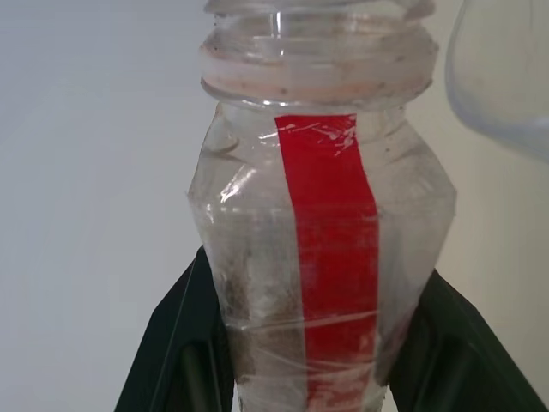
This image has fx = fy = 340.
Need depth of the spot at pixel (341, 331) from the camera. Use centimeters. 6.3 cm
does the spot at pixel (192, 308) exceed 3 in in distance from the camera no
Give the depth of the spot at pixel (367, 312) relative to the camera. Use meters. 0.063 m
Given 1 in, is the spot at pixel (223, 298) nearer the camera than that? no
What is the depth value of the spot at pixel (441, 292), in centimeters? 6.8 cm
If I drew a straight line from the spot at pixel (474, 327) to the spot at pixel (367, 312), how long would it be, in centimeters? 2.1 cm
